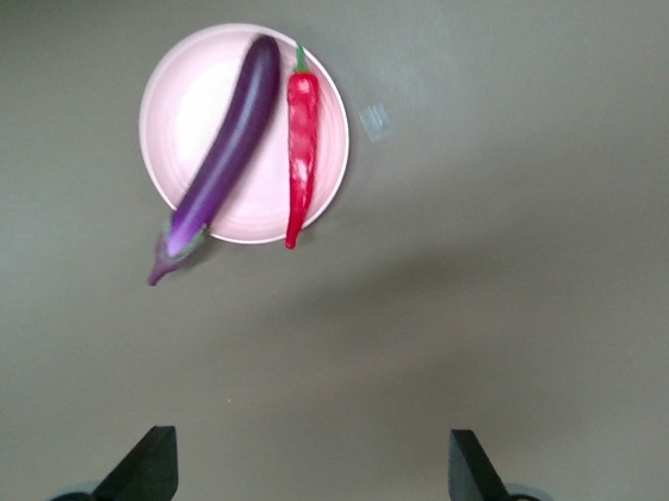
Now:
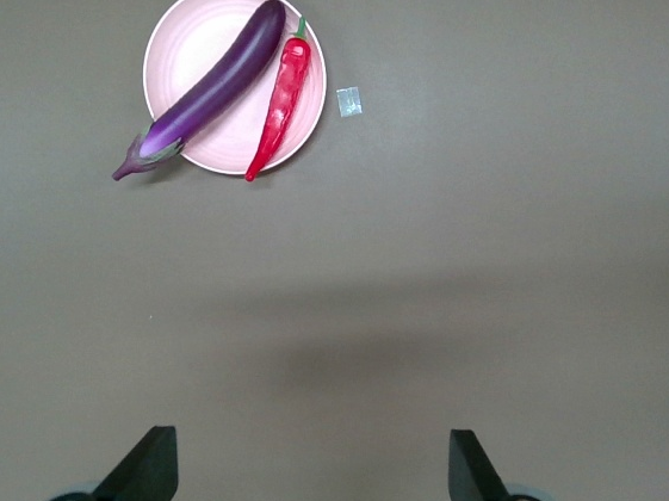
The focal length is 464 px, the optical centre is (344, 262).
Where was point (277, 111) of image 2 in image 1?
[298, 161]
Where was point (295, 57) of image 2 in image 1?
[302, 94]
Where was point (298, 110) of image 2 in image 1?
[322, 150]
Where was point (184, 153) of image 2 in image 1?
[213, 233]
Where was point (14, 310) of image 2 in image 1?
[97, 425]
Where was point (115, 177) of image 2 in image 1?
[150, 282]
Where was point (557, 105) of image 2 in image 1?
[627, 52]
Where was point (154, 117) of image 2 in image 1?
[171, 205]
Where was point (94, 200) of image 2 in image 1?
[138, 301]
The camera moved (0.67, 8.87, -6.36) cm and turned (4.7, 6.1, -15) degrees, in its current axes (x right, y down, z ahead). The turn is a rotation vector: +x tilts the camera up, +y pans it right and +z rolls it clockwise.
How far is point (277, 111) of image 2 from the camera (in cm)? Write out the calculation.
In image 1: (298, 161)
Lens distortion: small
Corrected for the turn = (298, 161) rotated by (-4.7, -6.1, 15) degrees = (272, 184)
Shift in y = 184 - 111 = 73 px
Pixels from centre = 184 - 262 = -78 px
Depth = (focal length × move down - pixels from centre × move ahead) / shift = (464 × 8.87 - (-78) × (-6.36)) / 73 = (4115.68 - 496.08) / 73 = 3619.6 / 73 = 49.6 cm
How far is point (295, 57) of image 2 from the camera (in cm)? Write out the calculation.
In image 1: (302, 94)
Lens distortion: small
Corrected for the turn = (302, 94) rotated by (-4.7, -6.1, 15) degrees = (293, 123)
Shift in y = 123 - 57 = 66 px
Pixels from centre = 123 - 262 = -139 px
Depth = (focal length × move down - pixels from centre × move ahead) / shift = (464 × 8.87 - (-139) × (-6.36)) / 66 = (4115.68 - 884.04) / 66 = 3231.64 / 66 = 49.0 cm
